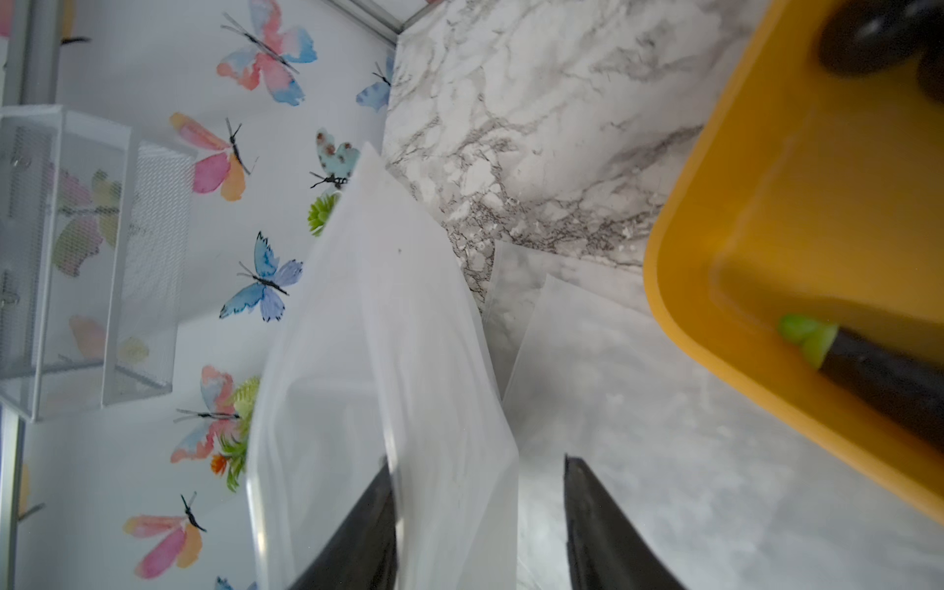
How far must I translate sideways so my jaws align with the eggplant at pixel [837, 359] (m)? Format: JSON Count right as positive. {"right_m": 0.186}
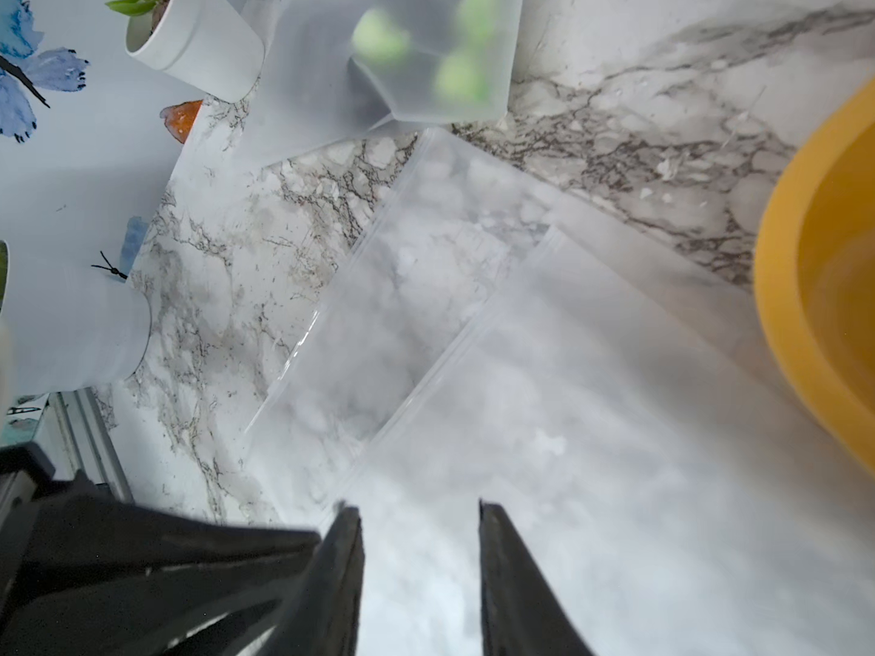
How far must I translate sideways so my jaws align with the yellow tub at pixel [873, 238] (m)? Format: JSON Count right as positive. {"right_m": 0.156}
